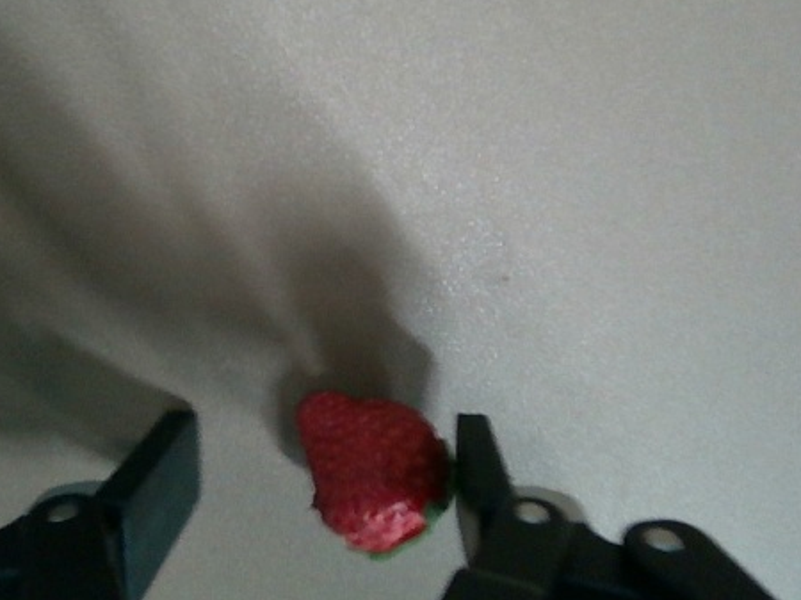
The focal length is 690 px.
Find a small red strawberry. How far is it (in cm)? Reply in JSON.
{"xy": [376, 456], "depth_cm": 13.7}
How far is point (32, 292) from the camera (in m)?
0.131
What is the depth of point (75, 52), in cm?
12.0
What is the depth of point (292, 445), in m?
0.157
